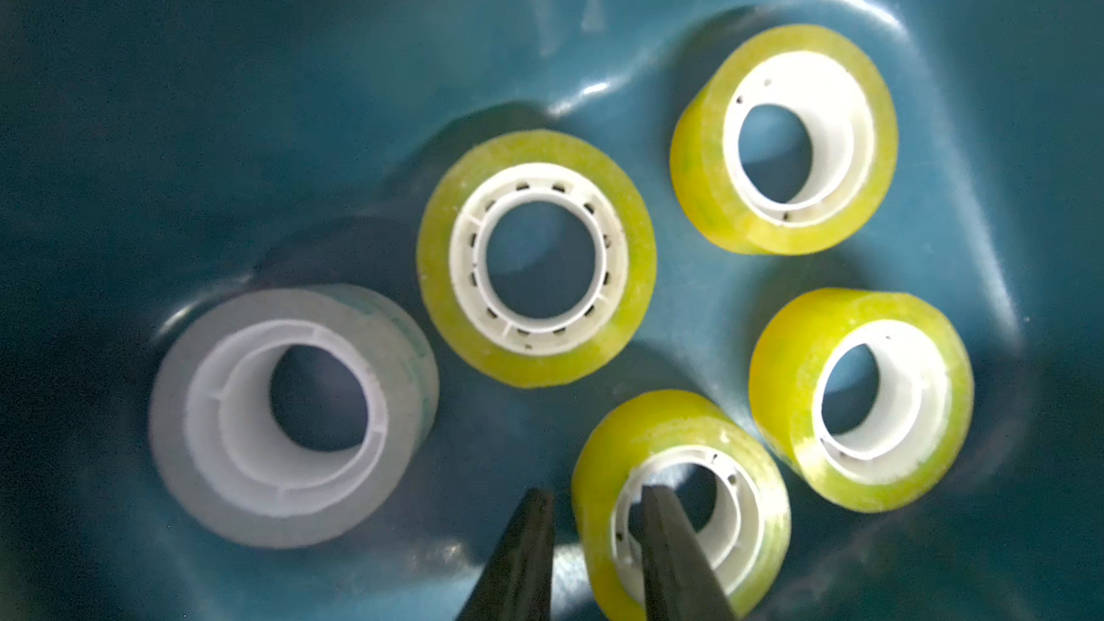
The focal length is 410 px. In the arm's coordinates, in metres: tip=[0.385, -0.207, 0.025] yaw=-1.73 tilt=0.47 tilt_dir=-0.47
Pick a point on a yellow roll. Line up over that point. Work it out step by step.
Yellow roll: at (664, 416)
Where the gripper would land: (590, 513)
Error right in the image ≈ 0.016 m
Error up in the image ≈ 0.022 m
Image right, in the arm's axes = (cos(yaw), sin(yaw)) = (cos(-1.73), sin(-1.73)) = (-0.159, -0.987)
Image up, in the arm's axes = (-sin(yaw), cos(yaw)) = (0.987, -0.159)
Move = error right * image right + error up * image up = 0.016 * (-0.159, -0.987) + 0.022 * (0.987, -0.159) = (0.019, -0.019) m
New position = tip + move = (0.385, -0.207) + (0.019, -0.019) = (0.404, -0.226) m
Length of the move = sqrt(0.019^2 + (-0.019)^2) = 0.027 m
Already lined up (within 0.02 m)? 0.027 >= 0.02, so no
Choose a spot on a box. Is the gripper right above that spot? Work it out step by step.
Box: at (254, 117)
Where the gripper would land: (590, 513)
Error right in the image ≈ -0.068 m
Error up in the image ≈ 0.081 m
Image right, in the arm's axes = (cos(yaw), sin(yaw)) = (cos(-1.73), sin(-1.73)) = (-0.159, -0.987)
Image up, in the arm's axes = (-sin(yaw), cos(yaw)) = (0.987, -0.159)
Move = error right * image right + error up * image up = -0.068 * (-0.159, -0.987) + 0.081 * (0.987, -0.159) = (0.091, 0.054) m
New position = tip + move = (0.385, -0.207) + (0.091, 0.054) = (0.476, -0.153) m
Length of the move = sqrt(0.091^2 + 0.054^2) = 0.106 m
Lined up (within 0.02 m)? 0.106 >= 0.02, so no
